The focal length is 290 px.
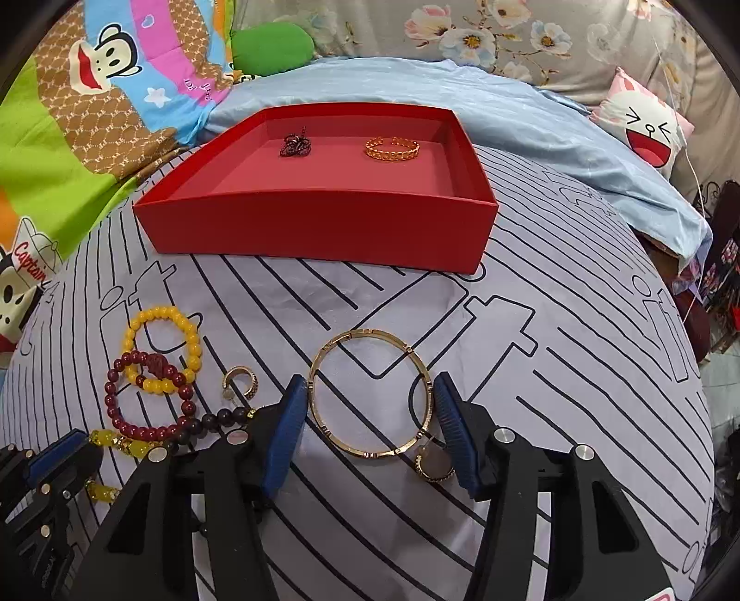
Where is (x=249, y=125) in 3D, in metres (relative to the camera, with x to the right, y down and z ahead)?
(-0.146, -0.222, 0.268)

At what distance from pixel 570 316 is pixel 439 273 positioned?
0.090m

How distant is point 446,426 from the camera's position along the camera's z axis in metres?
0.100

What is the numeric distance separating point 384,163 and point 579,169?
37.1cm

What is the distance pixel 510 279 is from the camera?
0.542 ft

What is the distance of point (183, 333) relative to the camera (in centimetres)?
14.0

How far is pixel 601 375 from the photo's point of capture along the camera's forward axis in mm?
122

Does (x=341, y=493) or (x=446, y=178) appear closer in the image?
(x=341, y=493)

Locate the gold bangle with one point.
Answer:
[366,332]

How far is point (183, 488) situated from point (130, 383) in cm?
10.5

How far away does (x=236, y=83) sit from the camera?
644 millimetres

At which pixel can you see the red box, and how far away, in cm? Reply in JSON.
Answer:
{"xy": [324, 227], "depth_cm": 15.0}

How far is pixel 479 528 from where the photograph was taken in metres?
0.085

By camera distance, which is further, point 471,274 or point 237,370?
point 471,274

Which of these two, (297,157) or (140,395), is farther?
(297,157)

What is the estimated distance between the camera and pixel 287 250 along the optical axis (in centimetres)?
16.7

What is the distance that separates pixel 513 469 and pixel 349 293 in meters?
0.120

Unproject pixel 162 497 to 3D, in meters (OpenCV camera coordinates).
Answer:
(-0.052, 0.047, 0.046)

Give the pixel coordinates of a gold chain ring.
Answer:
(392, 149)

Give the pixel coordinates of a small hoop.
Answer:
(435, 467)

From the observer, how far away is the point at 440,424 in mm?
109
